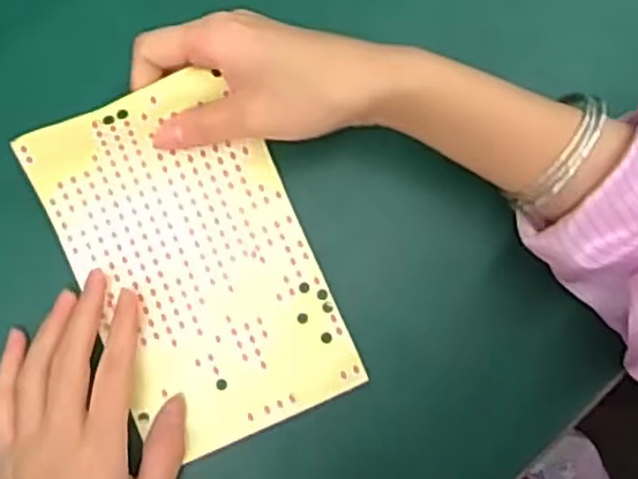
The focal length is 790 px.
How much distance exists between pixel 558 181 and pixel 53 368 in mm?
248

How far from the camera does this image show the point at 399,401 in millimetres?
410

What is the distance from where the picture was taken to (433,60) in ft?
1.170

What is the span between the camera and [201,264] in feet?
1.335

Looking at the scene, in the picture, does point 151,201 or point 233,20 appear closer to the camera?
point 233,20

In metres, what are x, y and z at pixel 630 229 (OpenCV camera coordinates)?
(0.135, -0.005, 0.353)

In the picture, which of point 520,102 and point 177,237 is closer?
point 520,102

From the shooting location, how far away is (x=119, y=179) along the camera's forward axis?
0.397m

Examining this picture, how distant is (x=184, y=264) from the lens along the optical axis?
1.329 ft

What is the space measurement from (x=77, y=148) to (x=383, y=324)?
177 millimetres

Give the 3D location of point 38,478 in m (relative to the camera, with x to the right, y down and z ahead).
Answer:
(-0.127, 0.108, 0.352)

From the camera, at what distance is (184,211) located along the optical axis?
0.407 meters

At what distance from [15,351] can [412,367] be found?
19.8cm

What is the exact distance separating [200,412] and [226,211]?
10.3 centimetres

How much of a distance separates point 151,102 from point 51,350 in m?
0.127

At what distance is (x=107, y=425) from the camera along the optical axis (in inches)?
14.11

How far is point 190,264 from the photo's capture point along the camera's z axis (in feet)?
1.331

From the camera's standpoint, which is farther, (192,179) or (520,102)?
(192,179)

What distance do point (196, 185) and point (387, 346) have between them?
0.129 meters

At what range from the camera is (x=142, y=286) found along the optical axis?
0.402 m

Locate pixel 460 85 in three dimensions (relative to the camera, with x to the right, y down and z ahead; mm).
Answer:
(63, -69, 358)
